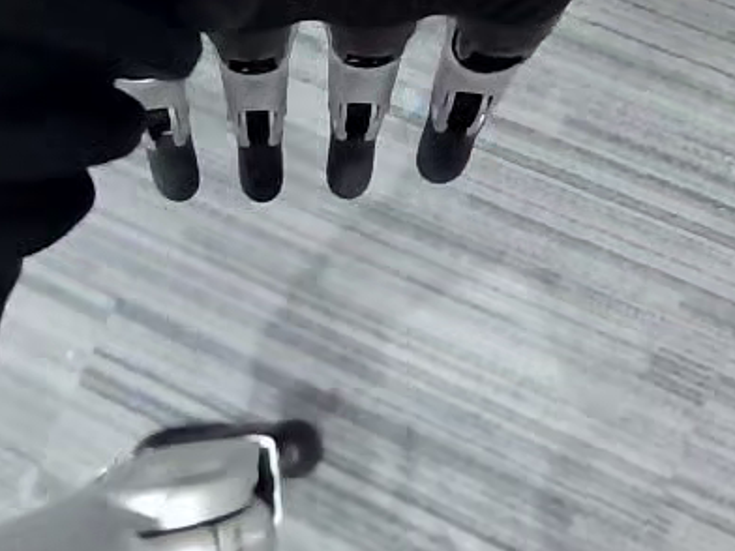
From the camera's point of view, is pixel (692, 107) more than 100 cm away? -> Nope
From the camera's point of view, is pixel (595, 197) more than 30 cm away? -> Yep
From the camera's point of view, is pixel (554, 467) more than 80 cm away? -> Nope
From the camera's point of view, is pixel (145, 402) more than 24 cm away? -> Yep
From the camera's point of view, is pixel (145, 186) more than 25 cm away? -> Yep
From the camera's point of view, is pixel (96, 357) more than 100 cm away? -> Nope
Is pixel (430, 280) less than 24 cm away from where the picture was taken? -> Nope
